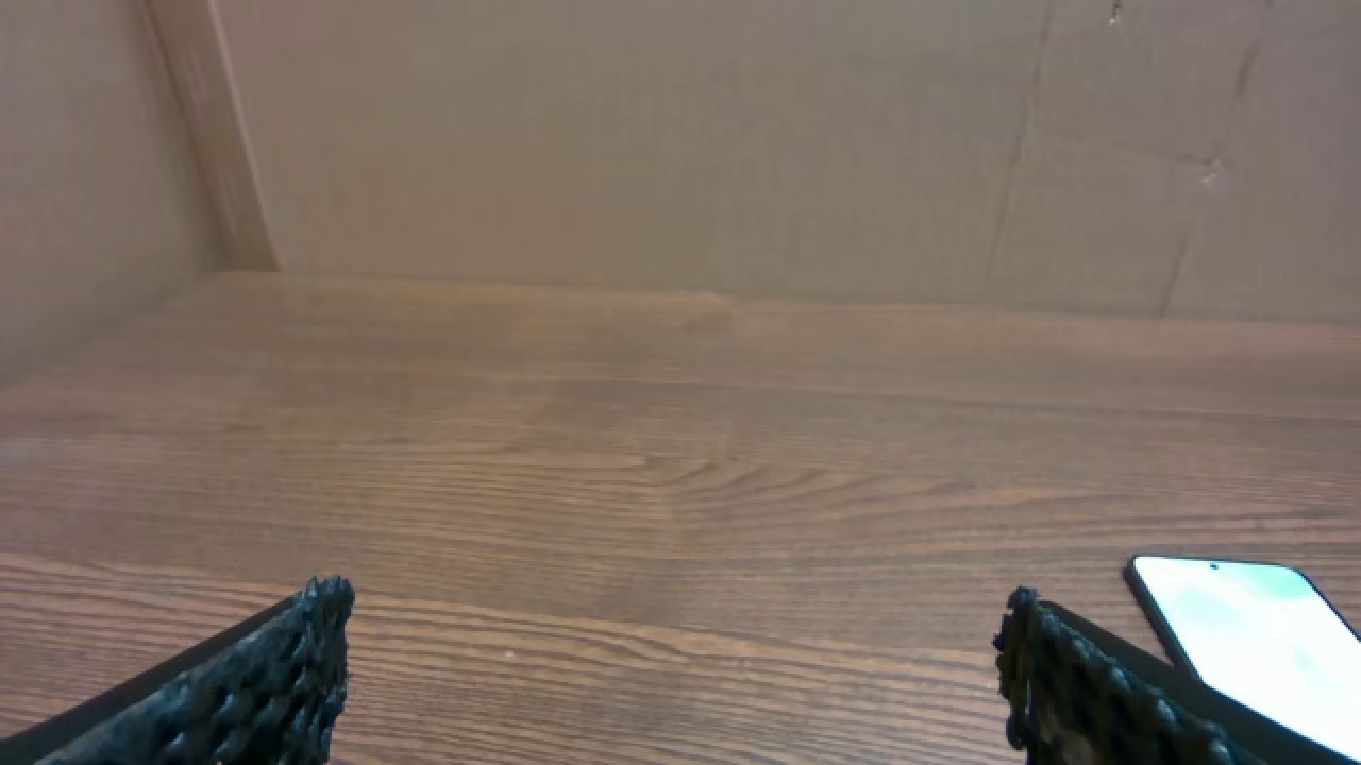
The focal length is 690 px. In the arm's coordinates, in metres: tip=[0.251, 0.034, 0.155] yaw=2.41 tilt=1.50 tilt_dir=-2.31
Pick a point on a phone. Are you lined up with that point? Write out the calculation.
Phone: pixel (1249, 627)
Spot straight below the gripper: below the picture
Offset right in the picture: about 0.242 m
Offset up in the picture: about 0.134 m
Picture right, in the arm's axes = (cos(yaw), sin(yaw)) = (cos(2.41), sin(2.41)) = (-0.744, 0.668)
Picture up, in the arm's axes = (-sin(yaw), cos(yaw)) = (-0.668, -0.744)
Move = offset right * picture right + offset up * picture up = 0.242 * (-0.744, 0.668) + 0.134 * (-0.668, -0.744) = (-0.270, 0.062) m
Target = tip + move = (0.251, 0.034) + (-0.270, 0.062) = (-0.019, 0.096) m
Distance to move = sqrt((-0.270)^2 + 0.062^2) = 0.277 m
Lined up (within 0.02 m)? 0.277 >= 0.02, so no
